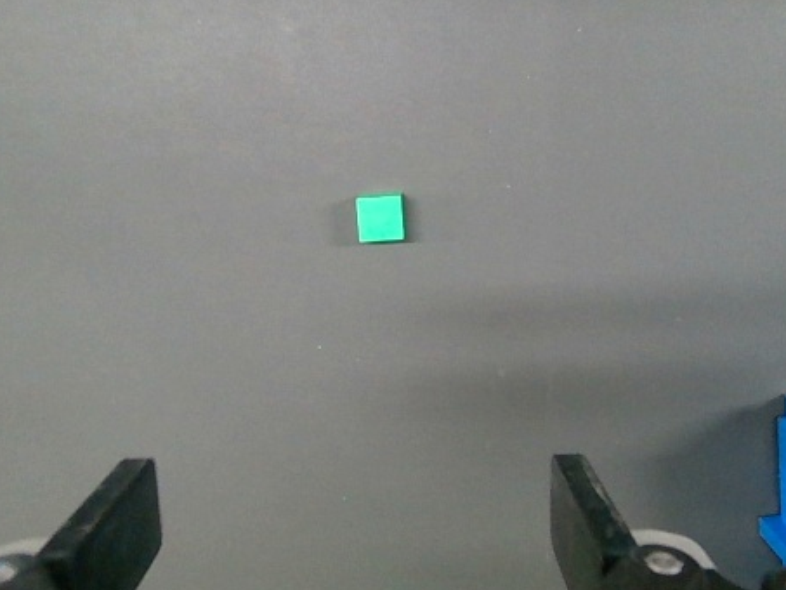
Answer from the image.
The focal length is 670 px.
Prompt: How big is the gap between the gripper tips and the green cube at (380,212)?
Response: 39.0 centimetres.

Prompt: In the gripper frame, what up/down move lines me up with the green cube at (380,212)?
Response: Up by 5.6 centimetres.

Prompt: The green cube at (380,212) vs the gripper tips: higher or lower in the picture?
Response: Higher.

